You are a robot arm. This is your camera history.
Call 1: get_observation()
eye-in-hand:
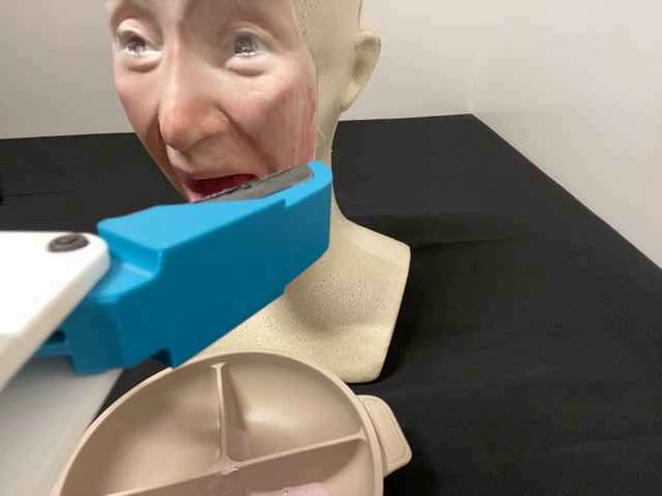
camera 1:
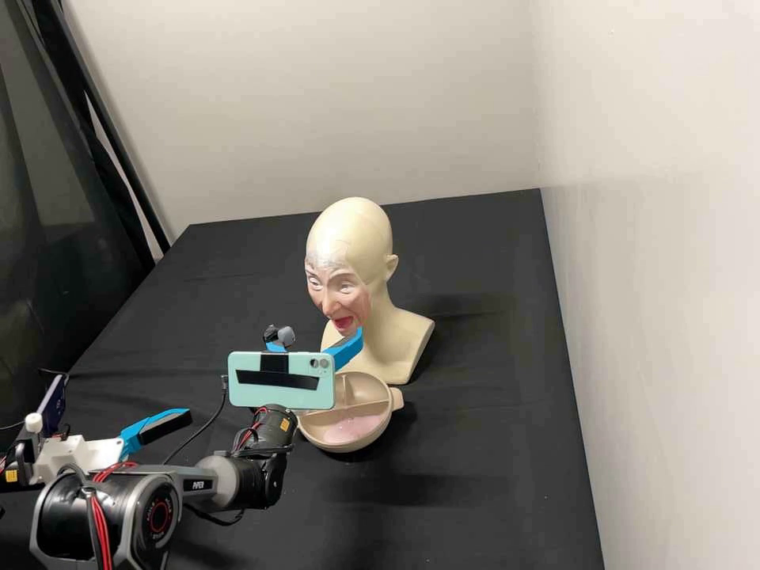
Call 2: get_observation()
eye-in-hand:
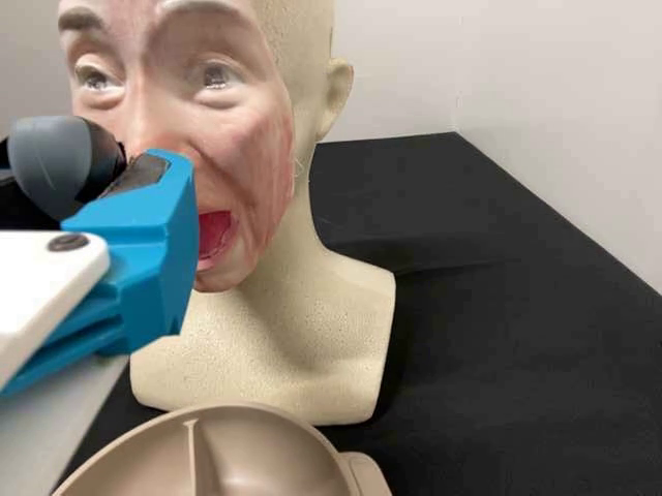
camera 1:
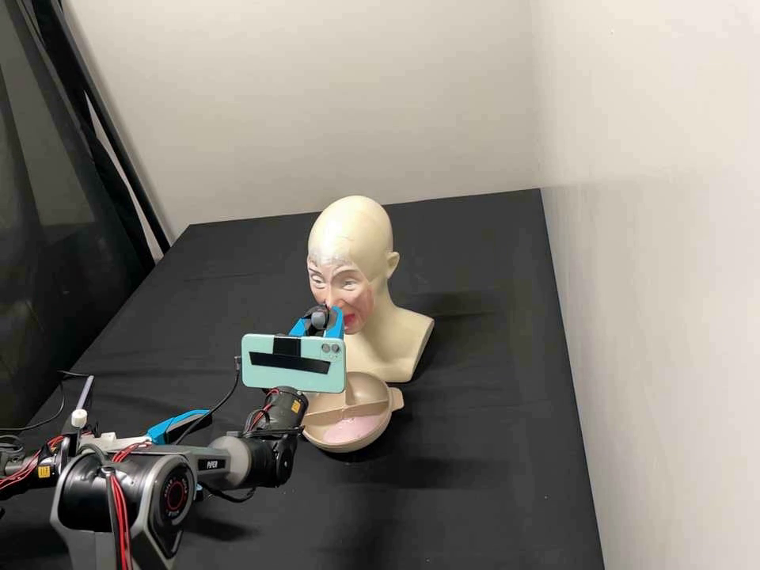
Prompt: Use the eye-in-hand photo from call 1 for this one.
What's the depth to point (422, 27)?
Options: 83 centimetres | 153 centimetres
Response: 83 centimetres

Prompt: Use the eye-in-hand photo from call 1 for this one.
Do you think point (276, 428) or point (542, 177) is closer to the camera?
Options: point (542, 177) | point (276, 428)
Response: point (276, 428)

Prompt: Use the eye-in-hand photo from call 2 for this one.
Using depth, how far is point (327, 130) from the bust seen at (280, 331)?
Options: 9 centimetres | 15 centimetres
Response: 15 centimetres

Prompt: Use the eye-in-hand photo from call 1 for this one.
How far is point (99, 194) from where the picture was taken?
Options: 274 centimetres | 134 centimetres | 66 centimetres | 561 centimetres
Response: 66 centimetres

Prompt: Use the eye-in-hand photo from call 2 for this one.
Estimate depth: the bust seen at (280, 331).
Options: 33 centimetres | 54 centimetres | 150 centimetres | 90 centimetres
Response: 33 centimetres

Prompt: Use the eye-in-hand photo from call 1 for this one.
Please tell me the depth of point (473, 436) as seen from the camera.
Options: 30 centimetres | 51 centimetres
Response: 30 centimetres

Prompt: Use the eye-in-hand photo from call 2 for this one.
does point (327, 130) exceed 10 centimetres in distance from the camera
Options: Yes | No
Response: Yes

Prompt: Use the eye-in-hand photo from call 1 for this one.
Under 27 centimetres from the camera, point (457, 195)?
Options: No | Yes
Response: No

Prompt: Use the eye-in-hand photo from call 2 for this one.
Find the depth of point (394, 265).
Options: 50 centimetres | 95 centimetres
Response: 50 centimetres

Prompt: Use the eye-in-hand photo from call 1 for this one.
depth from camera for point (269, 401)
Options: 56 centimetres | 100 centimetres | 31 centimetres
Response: 31 centimetres

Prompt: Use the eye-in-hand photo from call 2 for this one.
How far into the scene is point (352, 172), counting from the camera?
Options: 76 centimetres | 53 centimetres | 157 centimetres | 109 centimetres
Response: 76 centimetres

